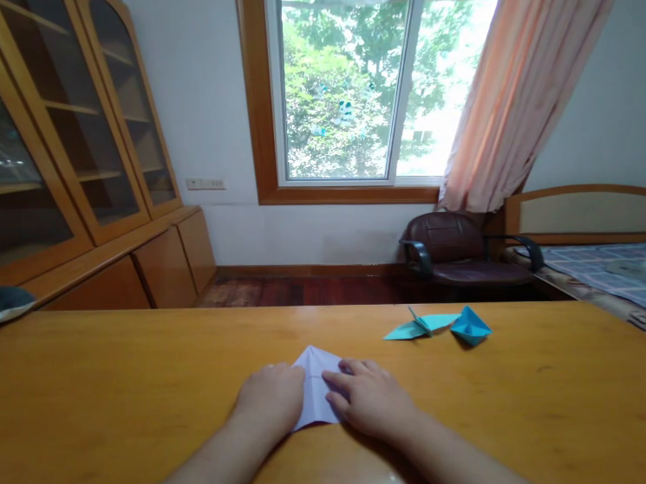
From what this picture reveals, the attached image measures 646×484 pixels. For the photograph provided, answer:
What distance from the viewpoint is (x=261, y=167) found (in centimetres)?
161.1

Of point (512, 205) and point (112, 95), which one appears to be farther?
point (512, 205)

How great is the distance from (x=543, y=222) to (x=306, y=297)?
5.500 feet

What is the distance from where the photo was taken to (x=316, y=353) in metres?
0.48

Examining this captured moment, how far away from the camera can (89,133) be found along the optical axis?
1521 millimetres

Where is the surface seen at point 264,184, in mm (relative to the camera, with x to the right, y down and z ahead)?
(-372, -482, 1680)

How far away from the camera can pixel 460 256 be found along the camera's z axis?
185.5 centimetres

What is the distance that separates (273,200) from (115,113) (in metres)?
0.93

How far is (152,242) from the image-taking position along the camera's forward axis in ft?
3.69

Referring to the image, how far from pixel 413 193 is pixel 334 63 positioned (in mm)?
5127

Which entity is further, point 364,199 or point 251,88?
point 364,199

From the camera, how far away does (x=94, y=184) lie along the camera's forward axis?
1658 millimetres

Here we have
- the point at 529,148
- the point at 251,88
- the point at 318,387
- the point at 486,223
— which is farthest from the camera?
the point at 486,223

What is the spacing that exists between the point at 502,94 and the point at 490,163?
1.450ft

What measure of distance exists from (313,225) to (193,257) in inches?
32.50

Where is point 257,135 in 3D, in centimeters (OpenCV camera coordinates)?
(-37.7, -81.1, 152.0)

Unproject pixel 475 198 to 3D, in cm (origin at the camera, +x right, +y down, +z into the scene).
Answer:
(89.4, -33.9, 164.8)

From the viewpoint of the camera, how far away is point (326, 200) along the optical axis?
182.2 centimetres

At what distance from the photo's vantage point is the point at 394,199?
1.93 m

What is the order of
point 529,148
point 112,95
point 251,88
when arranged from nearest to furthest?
point 112,95, point 251,88, point 529,148

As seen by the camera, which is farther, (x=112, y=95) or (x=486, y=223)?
(x=486, y=223)

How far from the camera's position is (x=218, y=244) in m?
1.85

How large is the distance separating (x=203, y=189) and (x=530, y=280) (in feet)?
6.46
